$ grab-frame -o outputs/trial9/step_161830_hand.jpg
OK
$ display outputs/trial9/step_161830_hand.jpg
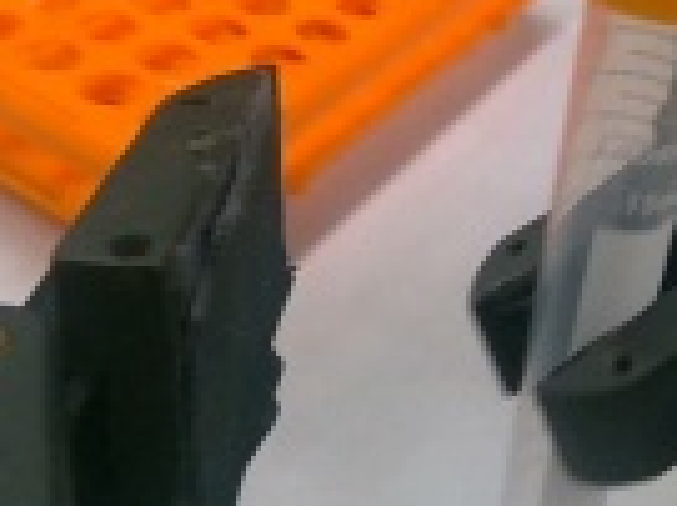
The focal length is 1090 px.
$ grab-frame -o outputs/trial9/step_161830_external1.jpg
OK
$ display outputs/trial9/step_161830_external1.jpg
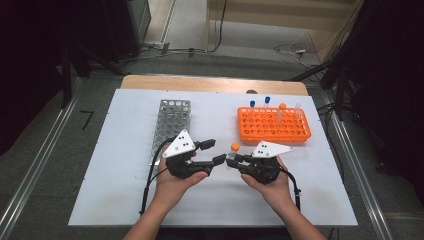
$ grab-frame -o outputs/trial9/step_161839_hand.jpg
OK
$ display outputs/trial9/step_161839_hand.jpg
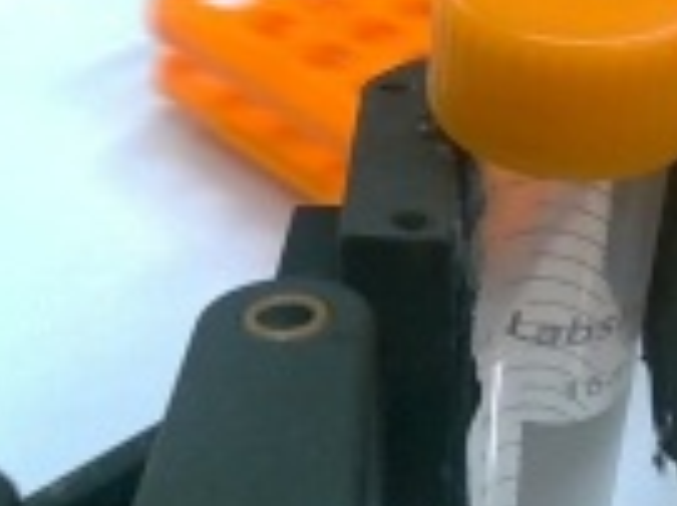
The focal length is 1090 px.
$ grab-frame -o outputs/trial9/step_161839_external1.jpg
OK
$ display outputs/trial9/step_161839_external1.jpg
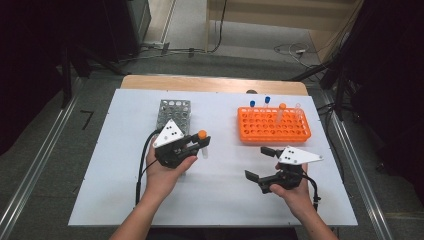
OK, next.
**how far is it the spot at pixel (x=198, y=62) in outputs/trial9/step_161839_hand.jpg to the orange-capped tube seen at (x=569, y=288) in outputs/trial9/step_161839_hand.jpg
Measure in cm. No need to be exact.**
26 centimeters

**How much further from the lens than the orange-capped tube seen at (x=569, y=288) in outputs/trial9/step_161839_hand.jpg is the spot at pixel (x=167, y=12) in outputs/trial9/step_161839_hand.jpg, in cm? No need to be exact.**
24 centimeters

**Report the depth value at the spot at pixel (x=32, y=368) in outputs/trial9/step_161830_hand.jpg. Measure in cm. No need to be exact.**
7 centimeters

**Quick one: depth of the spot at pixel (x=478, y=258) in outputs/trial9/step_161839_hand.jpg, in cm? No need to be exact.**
9 centimeters

